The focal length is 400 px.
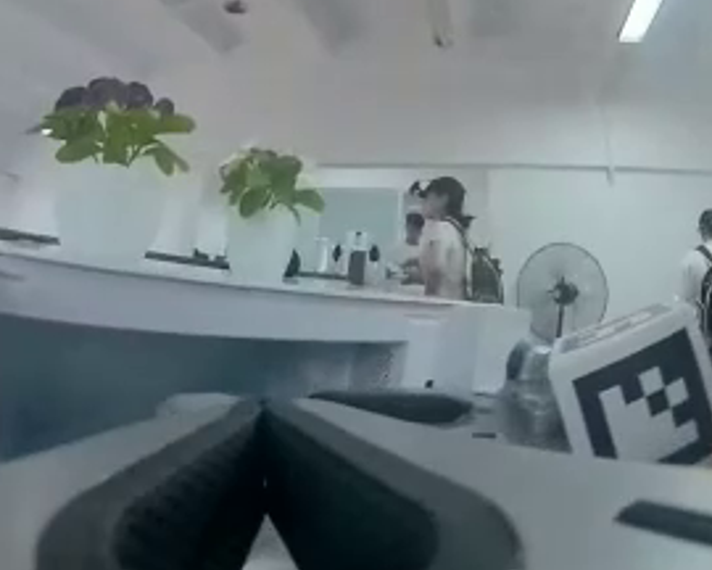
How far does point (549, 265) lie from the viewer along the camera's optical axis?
3.246 metres

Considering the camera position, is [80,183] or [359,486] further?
[80,183]

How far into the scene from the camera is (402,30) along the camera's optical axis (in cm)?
356.4

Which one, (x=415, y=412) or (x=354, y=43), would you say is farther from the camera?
(x=354, y=43)

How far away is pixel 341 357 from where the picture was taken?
14.84 inches

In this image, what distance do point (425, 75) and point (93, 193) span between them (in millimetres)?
4132

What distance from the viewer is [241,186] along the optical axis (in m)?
0.363

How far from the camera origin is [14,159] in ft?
13.019

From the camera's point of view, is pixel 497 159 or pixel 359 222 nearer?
pixel 497 159

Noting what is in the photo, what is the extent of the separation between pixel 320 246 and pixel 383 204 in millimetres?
836

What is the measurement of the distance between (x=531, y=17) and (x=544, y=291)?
2400 millimetres

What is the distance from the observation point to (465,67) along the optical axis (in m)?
3.607

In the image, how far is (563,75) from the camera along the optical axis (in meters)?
3.375

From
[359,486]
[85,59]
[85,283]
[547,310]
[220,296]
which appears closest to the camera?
[359,486]

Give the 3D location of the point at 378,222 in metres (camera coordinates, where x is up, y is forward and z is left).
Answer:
(0.643, 4.225, -0.247)

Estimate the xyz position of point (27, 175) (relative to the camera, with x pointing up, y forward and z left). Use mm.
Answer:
(1309, 4006, 4348)

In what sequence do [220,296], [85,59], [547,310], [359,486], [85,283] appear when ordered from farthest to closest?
1. [85,59]
2. [547,310]
3. [220,296]
4. [85,283]
5. [359,486]

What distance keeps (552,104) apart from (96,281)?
413.8cm

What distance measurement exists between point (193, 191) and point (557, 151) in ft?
12.858

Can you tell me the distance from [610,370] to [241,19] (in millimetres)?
4482

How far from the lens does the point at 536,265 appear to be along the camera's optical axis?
3.266 meters

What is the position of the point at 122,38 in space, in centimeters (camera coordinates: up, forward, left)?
(283.2, 347.7, 263.9)

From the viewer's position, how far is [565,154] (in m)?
3.408
